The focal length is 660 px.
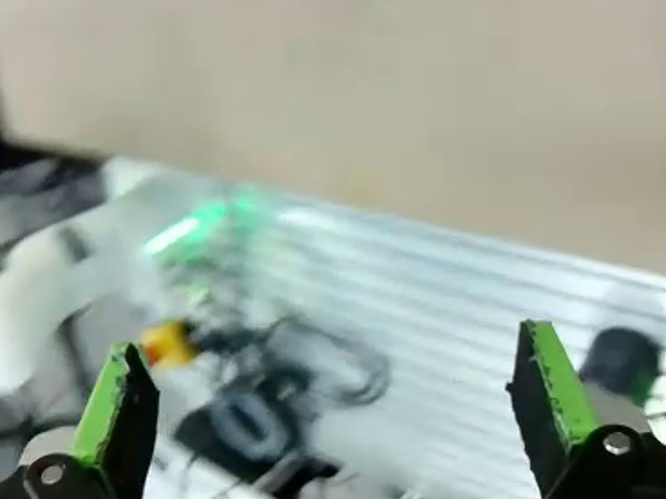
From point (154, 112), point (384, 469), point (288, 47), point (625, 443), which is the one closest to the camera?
point (625, 443)

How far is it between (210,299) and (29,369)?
29.3 centimetres

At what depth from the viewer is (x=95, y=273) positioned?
0.792m

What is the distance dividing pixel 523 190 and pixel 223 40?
0.294 meters

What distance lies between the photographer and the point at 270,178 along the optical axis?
1.944 ft

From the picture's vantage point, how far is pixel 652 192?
0.395 metres

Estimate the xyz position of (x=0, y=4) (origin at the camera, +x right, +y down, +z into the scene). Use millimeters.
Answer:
(-447, -323, 760)

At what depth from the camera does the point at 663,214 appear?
396 millimetres

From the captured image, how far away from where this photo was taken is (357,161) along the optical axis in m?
0.527

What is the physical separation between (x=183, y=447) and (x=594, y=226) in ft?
2.650

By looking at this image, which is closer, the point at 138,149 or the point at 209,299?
the point at 138,149

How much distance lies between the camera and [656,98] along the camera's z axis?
36.9 cm

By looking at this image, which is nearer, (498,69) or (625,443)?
(625,443)

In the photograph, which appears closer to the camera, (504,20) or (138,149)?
(504,20)

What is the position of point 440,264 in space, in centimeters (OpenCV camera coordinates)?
(11.5, 1.7, 69.8)

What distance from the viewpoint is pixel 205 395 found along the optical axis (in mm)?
1048

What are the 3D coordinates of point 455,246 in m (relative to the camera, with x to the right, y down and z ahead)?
(0.127, -0.002, 0.677)

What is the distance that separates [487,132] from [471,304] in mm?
286

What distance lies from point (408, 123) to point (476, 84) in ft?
0.220

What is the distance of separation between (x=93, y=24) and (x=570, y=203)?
1.735ft

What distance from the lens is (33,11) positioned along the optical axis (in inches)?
28.22

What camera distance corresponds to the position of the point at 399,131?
1.616ft

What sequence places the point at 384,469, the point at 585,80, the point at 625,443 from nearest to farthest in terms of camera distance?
1. the point at 625,443
2. the point at 585,80
3. the point at 384,469
